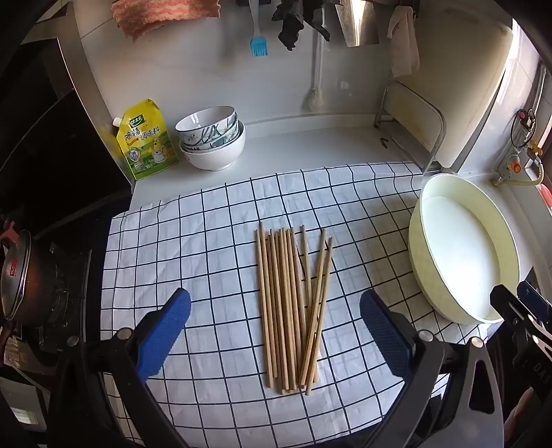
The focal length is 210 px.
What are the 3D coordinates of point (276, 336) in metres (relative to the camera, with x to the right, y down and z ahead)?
(0.002, 0.139, 0.253)

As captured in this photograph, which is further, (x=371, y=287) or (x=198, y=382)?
(x=371, y=287)

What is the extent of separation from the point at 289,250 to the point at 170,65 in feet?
1.398

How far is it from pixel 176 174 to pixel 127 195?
137 mm

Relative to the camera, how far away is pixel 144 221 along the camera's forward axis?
358 millimetres

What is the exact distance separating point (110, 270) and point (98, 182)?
23.0 cm

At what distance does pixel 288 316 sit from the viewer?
262 mm

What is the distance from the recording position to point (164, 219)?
0.357 m

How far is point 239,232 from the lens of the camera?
34.3 centimetres

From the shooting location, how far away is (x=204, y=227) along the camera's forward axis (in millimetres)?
350

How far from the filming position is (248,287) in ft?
0.969

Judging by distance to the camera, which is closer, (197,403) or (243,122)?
(197,403)

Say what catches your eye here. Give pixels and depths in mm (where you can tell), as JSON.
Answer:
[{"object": "cream basin", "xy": [417, 255], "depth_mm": 261}, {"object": "dark grid", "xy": [214, 220], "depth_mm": 355}, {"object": "yellow seasoning pouch", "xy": [146, 141], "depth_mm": 389}, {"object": "pot", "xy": [17, 272]}, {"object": "dish rack", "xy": [410, 117], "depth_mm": 368}]

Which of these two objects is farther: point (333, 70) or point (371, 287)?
point (333, 70)

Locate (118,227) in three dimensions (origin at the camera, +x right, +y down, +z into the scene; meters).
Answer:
(-0.322, -0.008, 0.347)

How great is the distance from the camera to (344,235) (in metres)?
0.333

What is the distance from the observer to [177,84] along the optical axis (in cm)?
32.4

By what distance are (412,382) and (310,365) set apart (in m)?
0.224
